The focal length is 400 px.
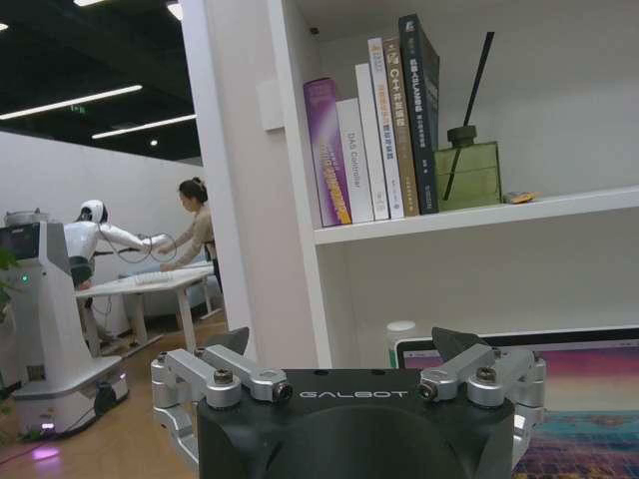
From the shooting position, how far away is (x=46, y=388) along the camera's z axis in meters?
2.25

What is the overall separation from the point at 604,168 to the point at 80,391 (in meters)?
2.73

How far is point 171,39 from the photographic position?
17.956 ft

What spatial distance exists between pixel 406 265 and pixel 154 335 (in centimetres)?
406.0

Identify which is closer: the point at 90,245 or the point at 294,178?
the point at 294,178

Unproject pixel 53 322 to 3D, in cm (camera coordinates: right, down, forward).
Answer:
(-154.2, 45.9, 225.3)

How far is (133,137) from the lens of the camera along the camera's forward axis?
624.9 cm

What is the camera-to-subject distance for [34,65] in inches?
218.94

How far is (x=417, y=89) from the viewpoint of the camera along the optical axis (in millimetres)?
514

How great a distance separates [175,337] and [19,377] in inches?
64.78

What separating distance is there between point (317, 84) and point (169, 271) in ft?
10.30

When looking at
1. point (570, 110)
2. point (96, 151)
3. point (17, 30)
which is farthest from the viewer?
point (17, 30)

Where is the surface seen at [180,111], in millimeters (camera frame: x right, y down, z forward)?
(-2205, -2075, 6151)

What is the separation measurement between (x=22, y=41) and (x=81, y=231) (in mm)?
4022

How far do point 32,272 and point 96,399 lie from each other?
862 mm

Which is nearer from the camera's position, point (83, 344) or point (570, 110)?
point (570, 110)

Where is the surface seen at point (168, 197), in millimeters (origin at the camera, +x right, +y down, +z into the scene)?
(-2015, -614, 5187)

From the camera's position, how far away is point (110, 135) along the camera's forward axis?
609.4 centimetres

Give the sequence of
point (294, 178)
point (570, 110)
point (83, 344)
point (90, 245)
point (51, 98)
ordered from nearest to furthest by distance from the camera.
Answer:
1. point (294, 178)
2. point (570, 110)
3. point (83, 344)
4. point (90, 245)
5. point (51, 98)

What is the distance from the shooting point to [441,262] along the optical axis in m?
0.71

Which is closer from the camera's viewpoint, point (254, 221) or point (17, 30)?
point (254, 221)

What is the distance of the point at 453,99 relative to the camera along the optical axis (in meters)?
0.68

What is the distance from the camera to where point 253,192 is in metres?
0.78
